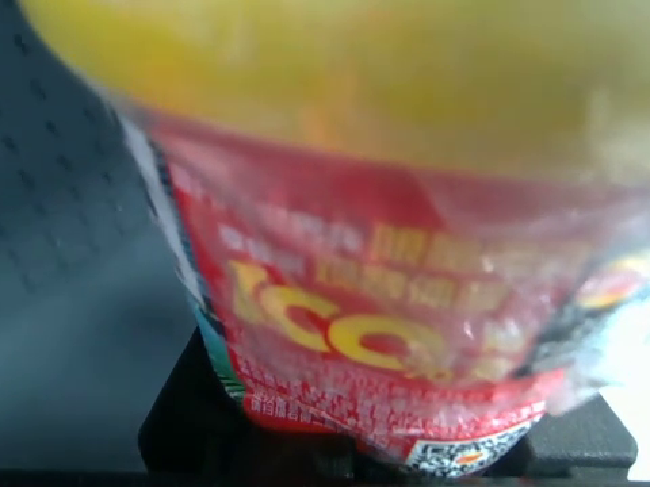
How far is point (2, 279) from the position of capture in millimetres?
297

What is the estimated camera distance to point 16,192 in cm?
27.6

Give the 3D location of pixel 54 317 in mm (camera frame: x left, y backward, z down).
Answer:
(181, -298, 50)

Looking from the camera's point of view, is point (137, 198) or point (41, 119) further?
point (137, 198)

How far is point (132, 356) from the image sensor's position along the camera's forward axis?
0.286 metres

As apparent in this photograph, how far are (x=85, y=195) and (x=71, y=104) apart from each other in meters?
0.067

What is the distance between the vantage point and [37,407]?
25.5 centimetres

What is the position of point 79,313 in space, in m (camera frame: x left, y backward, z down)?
(0.167, -0.302, 0.048)

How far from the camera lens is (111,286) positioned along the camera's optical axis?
322mm

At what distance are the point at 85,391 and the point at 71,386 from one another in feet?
0.034

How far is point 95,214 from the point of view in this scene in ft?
1.090

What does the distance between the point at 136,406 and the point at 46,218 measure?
0.143 m

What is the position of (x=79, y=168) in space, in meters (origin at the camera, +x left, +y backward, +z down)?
(0.167, -0.304, -0.051)

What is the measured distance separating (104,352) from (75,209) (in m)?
0.106

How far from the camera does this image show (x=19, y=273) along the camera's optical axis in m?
0.306

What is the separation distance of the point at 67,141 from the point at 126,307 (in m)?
0.117

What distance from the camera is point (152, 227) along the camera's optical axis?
0.366m

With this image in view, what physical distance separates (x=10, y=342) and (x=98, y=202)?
0.111 m

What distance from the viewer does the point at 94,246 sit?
343mm
